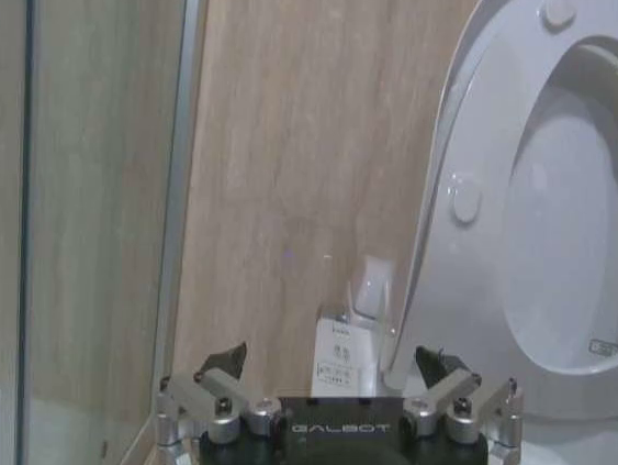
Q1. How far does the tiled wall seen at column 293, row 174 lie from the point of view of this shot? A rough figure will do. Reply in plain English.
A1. It's 744 mm away.

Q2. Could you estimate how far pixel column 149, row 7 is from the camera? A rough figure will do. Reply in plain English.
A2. Depth: 625 mm.

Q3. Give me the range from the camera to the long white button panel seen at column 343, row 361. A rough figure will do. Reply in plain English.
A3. Roughly 509 mm.

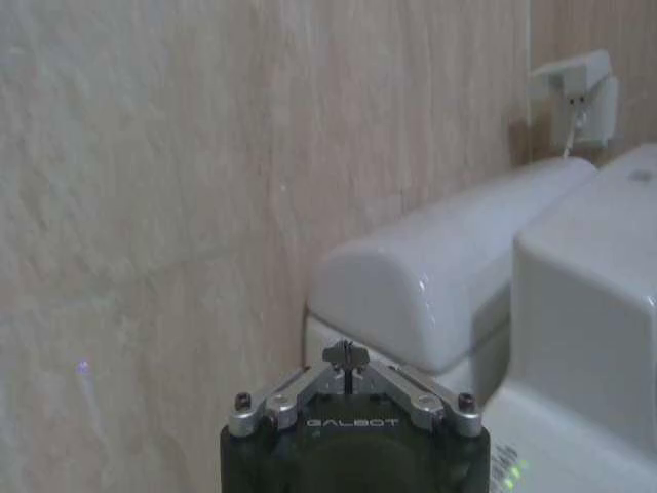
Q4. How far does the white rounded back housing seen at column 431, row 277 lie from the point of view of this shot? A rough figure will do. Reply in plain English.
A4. It's 276 mm away.

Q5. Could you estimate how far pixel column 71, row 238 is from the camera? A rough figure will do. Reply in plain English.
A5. Depth: 229 mm.

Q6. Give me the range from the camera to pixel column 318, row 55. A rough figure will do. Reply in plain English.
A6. Roughly 356 mm.

